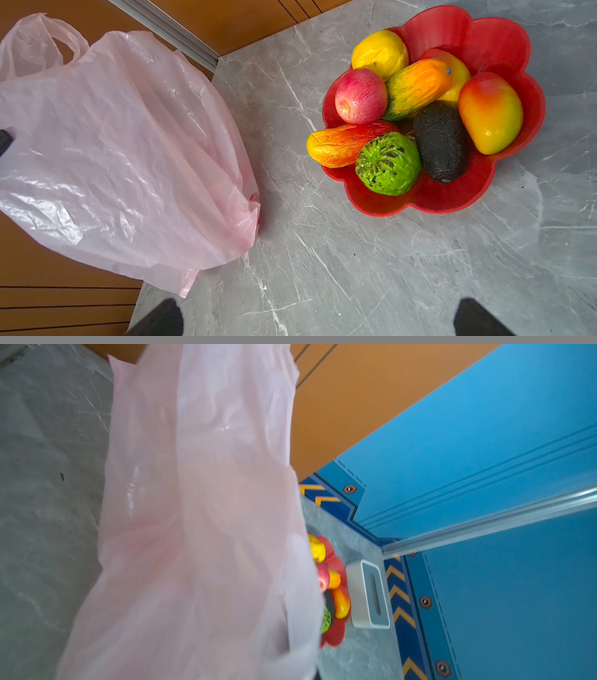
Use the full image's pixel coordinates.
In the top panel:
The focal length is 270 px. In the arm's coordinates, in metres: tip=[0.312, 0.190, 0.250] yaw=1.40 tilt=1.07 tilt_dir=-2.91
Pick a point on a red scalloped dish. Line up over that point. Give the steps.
Red scalloped dish: at (488, 32)
Going straight down, the gripper lands at: (460, 306)
Error right in the picture ~ 0.096 m
Error up in the picture ~ 0.251 m
Picture right, in the arm's axes = (cos(yaw), sin(yaw)) = (cos(1.40), sin(1.40)) = (0.170, 0.985)
Picture up, in the arm's axes = (-sin(yaw), cos(yaw)) = (-0.985, 0.170)
Move = error right * picture right + error up * picture up = 0.096 * (0.170, 0.985) + 0.251 * (-0.985, 0.170) = (-0.231, 0.137) m
Goal = tip + move = (0.312, 0.190) + (-0.231, 0.137) = (0.081, 0.327) m
Distance to move = sqrt((-0.231)**2 + 0.137**2) = 0.269 m
Lined up before moving (within 0.02 m)? 0.269 >= 0.02, so no
